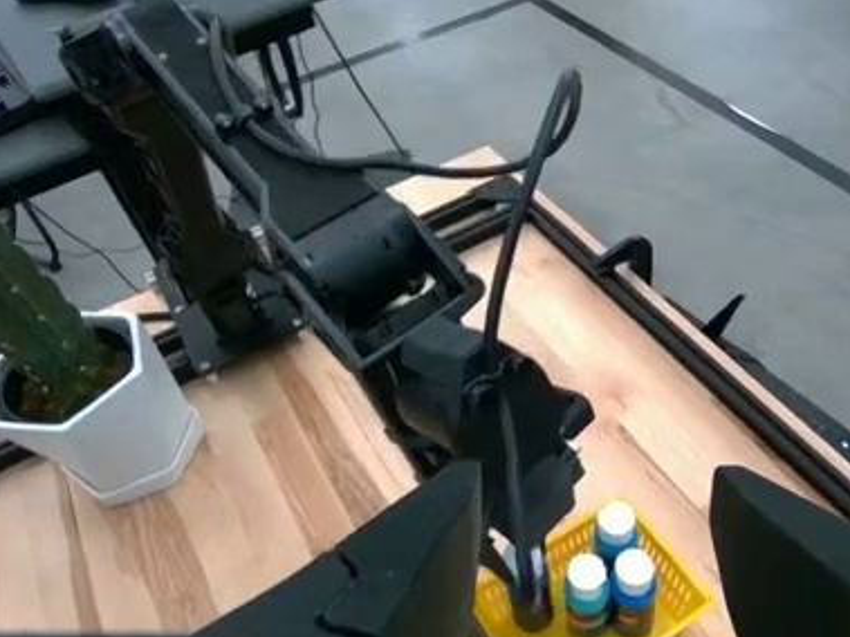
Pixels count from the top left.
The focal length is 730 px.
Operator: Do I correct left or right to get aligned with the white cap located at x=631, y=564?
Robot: Right
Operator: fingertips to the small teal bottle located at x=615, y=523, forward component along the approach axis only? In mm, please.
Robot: 361 mm
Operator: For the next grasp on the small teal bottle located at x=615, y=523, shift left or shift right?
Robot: Right
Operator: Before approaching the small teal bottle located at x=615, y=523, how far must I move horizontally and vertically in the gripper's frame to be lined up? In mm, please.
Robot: Right 51 mm, down 237 mm
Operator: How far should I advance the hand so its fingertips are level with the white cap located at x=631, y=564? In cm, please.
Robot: 33.4 cm
